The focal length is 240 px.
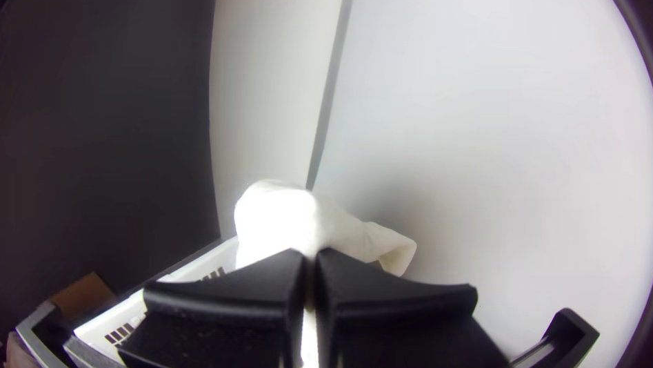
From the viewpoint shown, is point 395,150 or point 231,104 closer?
point 395,150

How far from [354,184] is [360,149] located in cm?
8.7

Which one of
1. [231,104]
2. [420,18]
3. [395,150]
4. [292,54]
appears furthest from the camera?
[231,104]

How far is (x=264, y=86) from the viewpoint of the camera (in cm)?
63.8

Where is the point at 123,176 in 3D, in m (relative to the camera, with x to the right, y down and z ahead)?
(-0.673, -0.029, 0.580)

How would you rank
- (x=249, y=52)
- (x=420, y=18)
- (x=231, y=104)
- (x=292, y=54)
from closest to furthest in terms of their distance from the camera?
(x=420, y=18) < (x=292, y=54) < (x=249, y=52) < (x=231, y=104)

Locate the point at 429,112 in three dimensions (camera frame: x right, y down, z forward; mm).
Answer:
(192, -130, 396)

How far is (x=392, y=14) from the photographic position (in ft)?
1.187

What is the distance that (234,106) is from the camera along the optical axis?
749 mm

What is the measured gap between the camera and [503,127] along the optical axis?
12.50 inches

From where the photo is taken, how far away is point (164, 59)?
597 mm

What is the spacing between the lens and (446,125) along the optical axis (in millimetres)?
384

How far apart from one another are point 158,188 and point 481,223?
3.247ft

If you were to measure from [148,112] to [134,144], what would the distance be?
123 millimetres

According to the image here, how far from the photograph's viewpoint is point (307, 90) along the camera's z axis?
1.814 feet

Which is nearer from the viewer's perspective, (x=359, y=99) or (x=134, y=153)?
(x=359, y=99)

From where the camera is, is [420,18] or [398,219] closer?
[420,18]

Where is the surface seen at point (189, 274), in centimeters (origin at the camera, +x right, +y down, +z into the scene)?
(-29.6, 19.8, 42.9)

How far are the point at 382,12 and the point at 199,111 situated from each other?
2.451 feet

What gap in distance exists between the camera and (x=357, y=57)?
1.458 ft

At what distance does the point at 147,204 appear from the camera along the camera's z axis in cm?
69.2

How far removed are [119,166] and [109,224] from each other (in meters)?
0.207

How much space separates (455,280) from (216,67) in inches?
39.73
